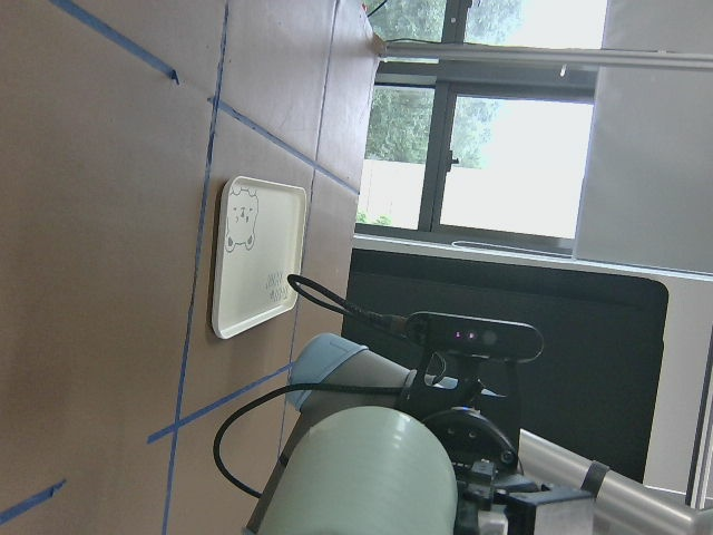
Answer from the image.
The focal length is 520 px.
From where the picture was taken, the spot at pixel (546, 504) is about 23.1 cm away.
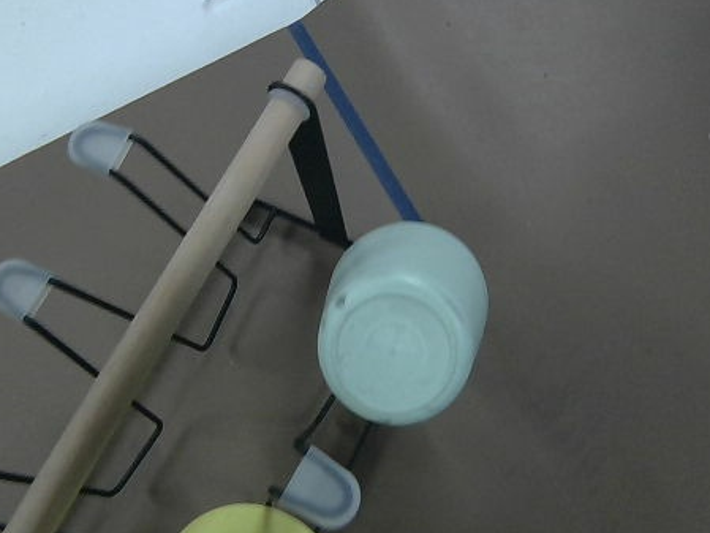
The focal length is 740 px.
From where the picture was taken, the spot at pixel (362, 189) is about 40.9 cm away.
